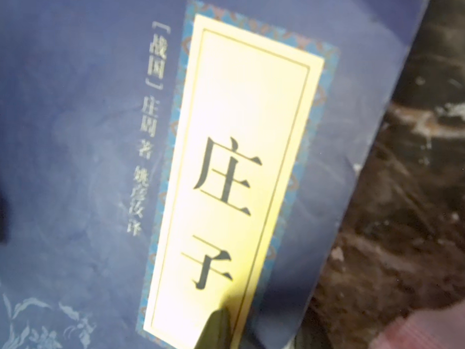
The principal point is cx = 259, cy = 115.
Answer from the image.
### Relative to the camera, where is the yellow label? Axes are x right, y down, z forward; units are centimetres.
(-0.2, -1.0, 7.3)

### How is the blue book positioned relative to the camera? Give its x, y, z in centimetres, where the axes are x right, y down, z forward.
(-2.2, -1.4, 7.9)

